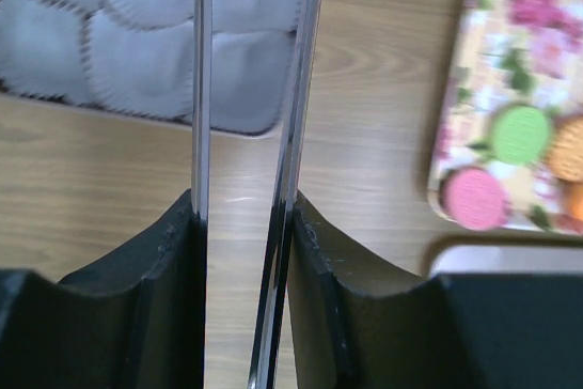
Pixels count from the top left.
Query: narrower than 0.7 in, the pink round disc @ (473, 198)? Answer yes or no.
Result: no
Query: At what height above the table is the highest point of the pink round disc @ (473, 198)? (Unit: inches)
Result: 0.9 in
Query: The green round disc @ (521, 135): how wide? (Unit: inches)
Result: 1.8 in
